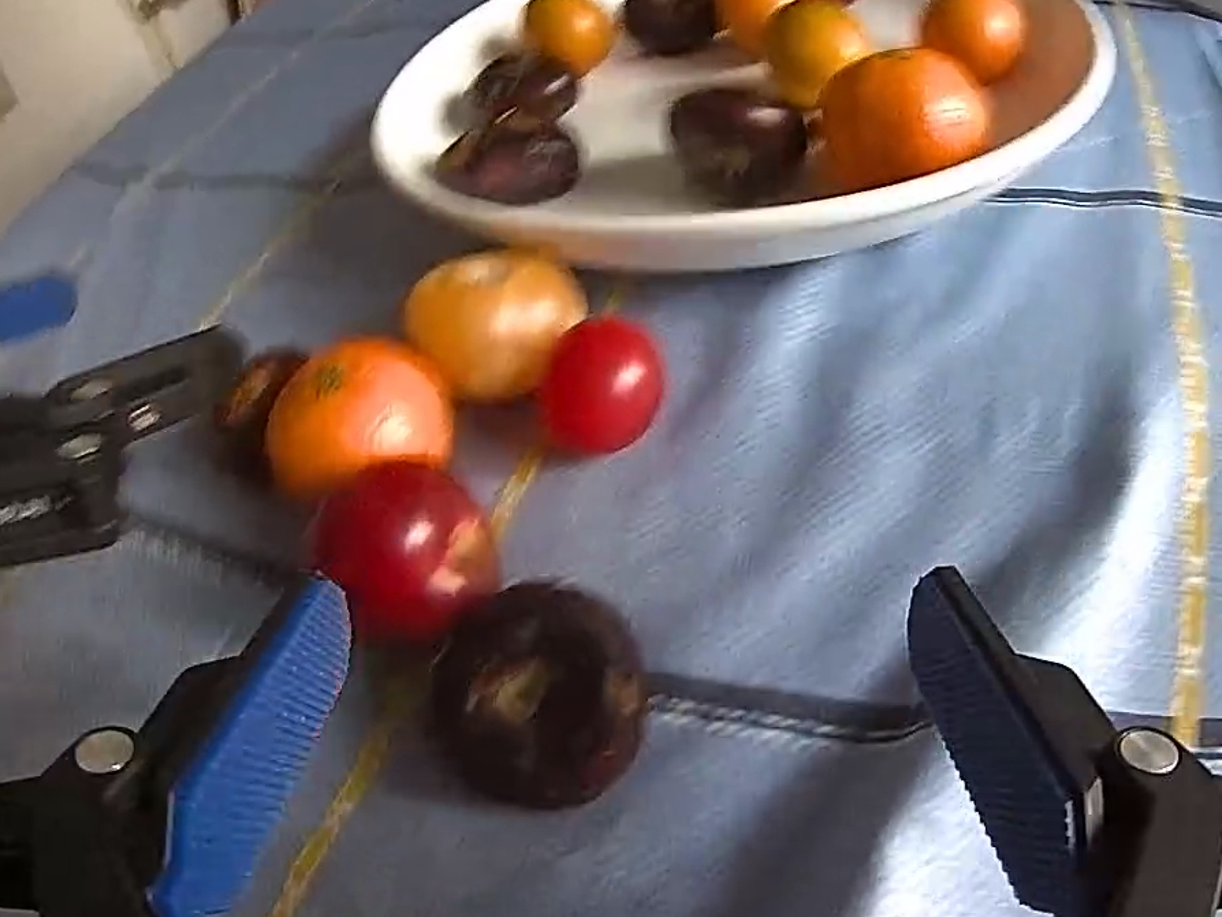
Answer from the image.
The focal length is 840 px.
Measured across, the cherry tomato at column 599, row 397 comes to 1.0 inches.
